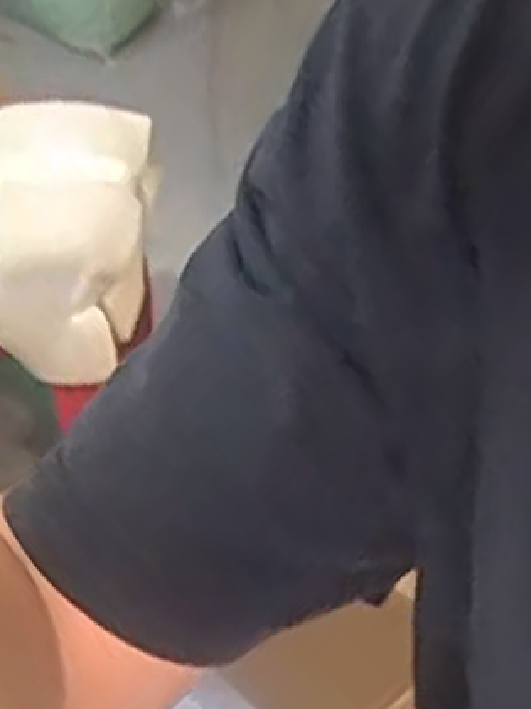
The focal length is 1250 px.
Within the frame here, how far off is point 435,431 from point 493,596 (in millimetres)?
49

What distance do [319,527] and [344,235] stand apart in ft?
0.238

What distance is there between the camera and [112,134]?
1.299 m

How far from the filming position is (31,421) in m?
1.589

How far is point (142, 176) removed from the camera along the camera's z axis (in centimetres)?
128.5

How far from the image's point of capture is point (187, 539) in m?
0.318

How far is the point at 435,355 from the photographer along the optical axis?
0.307 m

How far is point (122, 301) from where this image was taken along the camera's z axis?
46.88 inches

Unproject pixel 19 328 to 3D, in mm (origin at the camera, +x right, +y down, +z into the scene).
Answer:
(-225, -24, 1144)

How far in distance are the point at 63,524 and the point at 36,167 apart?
96.0 centimetres

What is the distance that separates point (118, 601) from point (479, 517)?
93 millimetres

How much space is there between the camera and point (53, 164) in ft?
4.117

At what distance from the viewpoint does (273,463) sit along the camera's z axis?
12.47 inches

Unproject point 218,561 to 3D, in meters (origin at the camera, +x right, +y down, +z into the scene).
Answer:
(-0.012, 0.053, 0.319)

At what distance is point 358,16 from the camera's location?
1.055 feet

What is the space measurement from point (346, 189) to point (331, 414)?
53 millimetres

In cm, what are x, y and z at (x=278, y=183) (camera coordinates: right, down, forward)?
(0.3, -4.2, 32.9)
